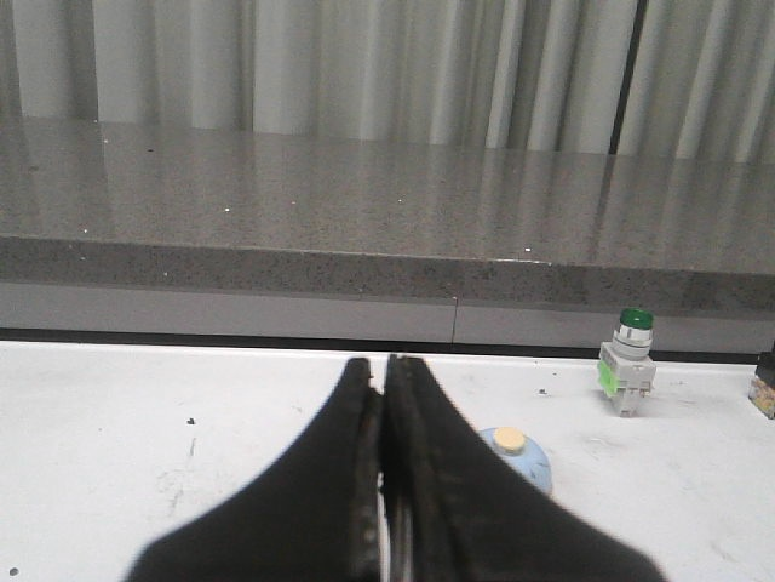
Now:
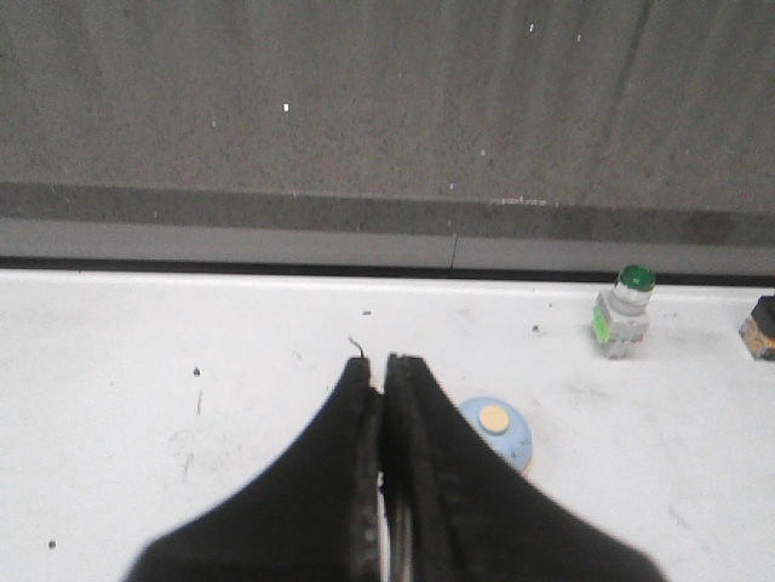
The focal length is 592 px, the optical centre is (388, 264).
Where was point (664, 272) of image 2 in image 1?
[662, 349]
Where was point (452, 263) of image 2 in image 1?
[453, 337]
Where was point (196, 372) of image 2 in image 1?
[191, 422]
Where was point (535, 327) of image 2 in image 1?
[542, 391]
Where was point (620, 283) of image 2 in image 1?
[621, 326]
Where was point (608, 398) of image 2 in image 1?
[626, 448]
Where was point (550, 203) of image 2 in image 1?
[544, 262]
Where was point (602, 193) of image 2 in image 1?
[592, 260]
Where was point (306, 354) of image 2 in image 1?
[308, 408]
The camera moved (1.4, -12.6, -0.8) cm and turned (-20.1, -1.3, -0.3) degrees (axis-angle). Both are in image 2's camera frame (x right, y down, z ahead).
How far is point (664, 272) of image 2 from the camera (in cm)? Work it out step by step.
In image 1: (662, 349)
Lens distortion: small
With the camera's turn undone = (662, 349) rotated by (20.1, 1.3, 0.3) degrees = (682, 140)
Disparity in y = 140 − 272 = -132 px
Pixels from centre = 140 − 264 = -124 px
Depth = (focal length × move down − pixels from centre × move ahead) / disparity = (592 × (-12.6) − (-124) × (-0.8)) / (-132) = (-7459.2 − 99.2) / (-132) = -7558.4 / (-132) = 57.3 cm
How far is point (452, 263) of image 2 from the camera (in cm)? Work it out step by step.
In image 1: (453, 337)
Lens distortion: small
With the camera's turn undone = (453, 337) rotated by (20.1, 1.3, 0.3) degrees = (468, 127)
Disparity in y = 127 − 263 = -136 px
Pixels from centre = 127 − 264 = -137 px
Depth = (focal length × move down − pixels from centre × move ahead) / disparity = (592 × (-12.6) − (-137) × (-0.8)) / (-136) = (-7459.2 − 109.6) / (-136) = -7568.8 / (-136) = 55.7 cm
